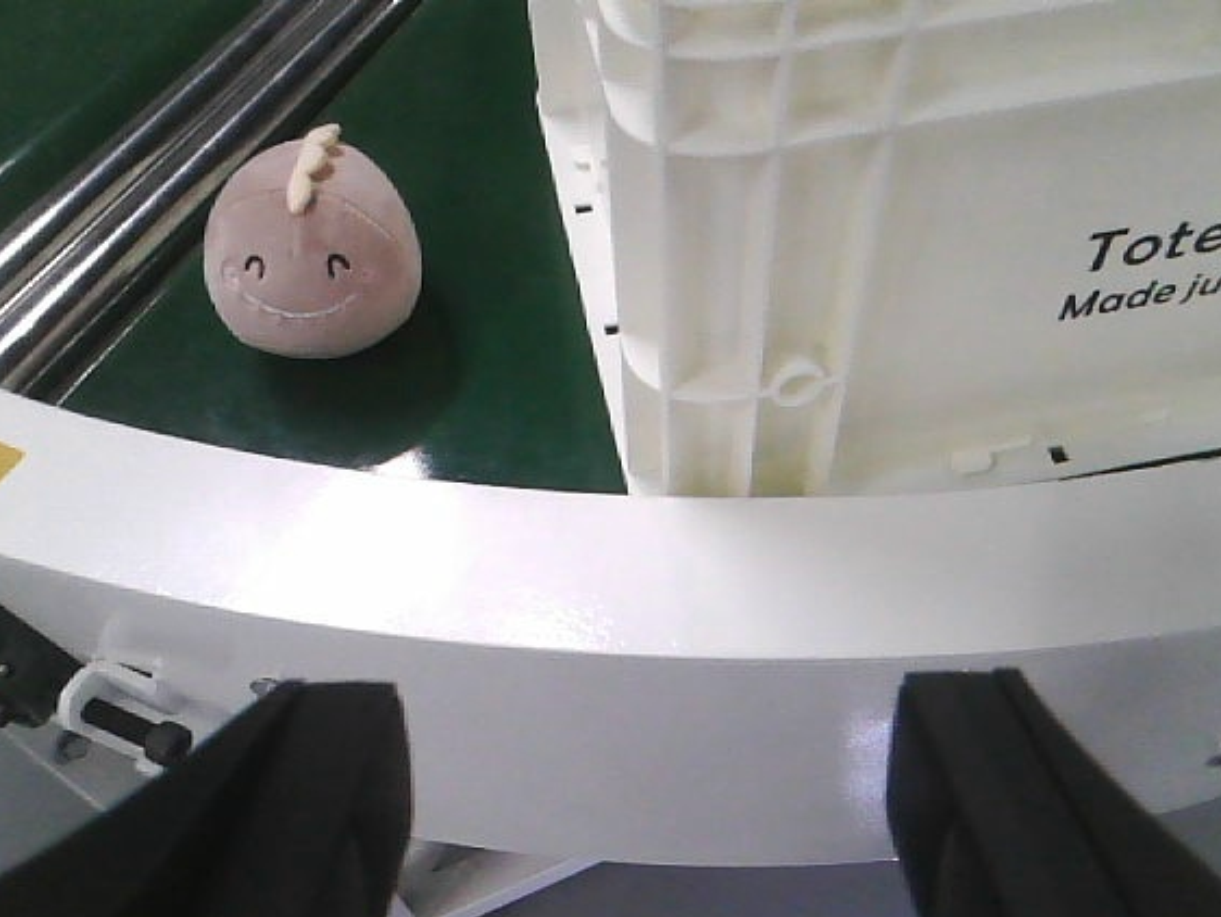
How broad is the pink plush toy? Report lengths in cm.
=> 8.1 cm
